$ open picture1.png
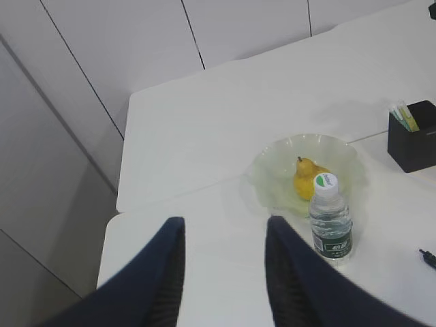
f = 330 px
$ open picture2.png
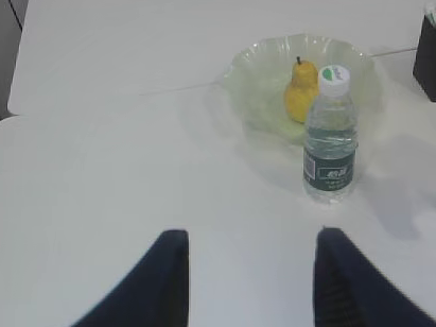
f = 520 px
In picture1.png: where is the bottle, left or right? right
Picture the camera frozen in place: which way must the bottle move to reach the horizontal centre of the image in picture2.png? left
